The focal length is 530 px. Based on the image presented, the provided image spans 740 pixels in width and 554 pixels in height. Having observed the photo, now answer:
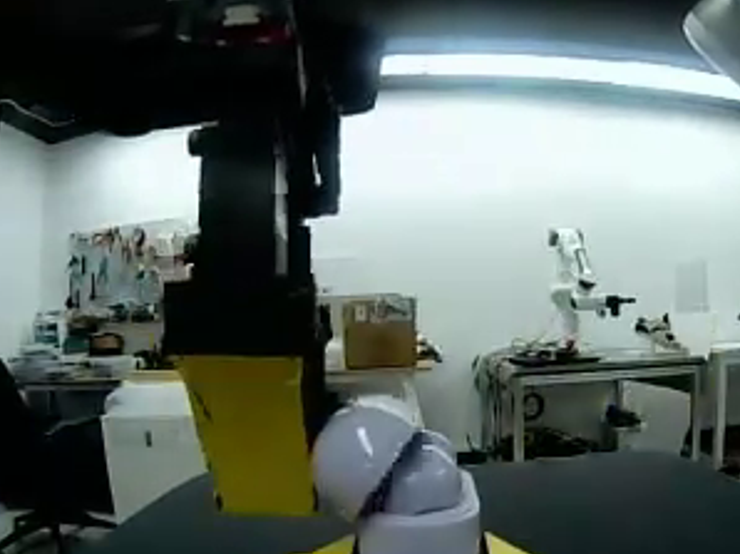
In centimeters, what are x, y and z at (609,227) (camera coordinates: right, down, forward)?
(147.7, -34.0, 302.4)

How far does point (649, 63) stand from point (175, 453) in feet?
10.658

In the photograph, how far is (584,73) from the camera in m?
2.829

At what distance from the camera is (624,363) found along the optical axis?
2111 millimetres

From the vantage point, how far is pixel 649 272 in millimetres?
2954

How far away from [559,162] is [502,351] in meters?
1.268

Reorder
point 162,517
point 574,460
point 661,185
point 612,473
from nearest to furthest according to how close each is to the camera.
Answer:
1. point 162,517
2. point 612,473
3. point 574,460
4. point 661,185

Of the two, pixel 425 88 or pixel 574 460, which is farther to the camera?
pixel 425 88

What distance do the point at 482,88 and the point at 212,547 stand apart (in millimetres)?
3331

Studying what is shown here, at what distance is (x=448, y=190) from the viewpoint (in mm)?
3169

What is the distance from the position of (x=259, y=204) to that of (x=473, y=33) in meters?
3.151

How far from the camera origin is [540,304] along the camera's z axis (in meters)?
3.010

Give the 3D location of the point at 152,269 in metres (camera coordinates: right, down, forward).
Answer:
(-1.444, -0.080, 3.282)

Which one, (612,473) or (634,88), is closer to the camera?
(612,473)

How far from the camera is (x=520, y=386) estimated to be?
2.153m

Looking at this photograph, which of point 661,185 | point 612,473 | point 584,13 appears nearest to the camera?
point 612,473

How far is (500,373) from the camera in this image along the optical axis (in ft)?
7.754

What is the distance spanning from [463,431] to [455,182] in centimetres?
151.0

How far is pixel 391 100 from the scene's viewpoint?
10.858 ft

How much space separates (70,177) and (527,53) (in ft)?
10.744

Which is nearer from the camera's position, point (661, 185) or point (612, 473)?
point (612, 473)

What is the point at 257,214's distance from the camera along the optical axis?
119mm

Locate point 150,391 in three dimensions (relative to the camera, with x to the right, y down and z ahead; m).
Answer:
(-0.972, 0.471, 2.119)
